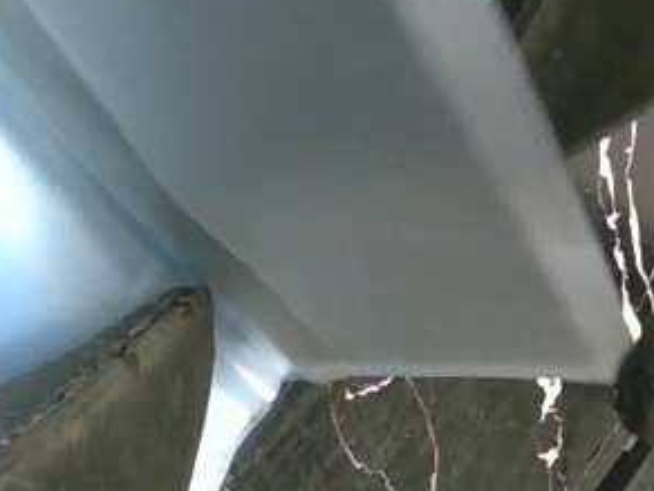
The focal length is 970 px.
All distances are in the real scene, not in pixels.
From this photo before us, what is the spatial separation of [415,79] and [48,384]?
0.051 meters

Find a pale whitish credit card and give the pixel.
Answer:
(316, 119)

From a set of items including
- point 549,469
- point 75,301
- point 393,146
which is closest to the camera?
point 393,146

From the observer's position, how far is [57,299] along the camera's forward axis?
129 millimetres

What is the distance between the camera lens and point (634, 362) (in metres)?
0.091

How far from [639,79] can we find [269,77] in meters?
0.050

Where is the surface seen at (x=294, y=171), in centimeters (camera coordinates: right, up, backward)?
(-0.3, 0.8, -11.0)

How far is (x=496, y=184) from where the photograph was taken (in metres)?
0.103

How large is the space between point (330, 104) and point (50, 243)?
0.154 feet

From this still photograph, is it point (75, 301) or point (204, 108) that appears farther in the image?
point (75, 301)

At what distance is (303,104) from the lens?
100mm

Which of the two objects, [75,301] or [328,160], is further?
[75,301]

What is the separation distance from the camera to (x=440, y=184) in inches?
4.11

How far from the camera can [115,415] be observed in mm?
115

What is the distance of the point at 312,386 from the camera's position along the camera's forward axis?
0.184 m

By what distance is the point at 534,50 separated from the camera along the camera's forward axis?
0.106 m

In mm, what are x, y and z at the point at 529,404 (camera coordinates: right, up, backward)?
(52, -40, -245)
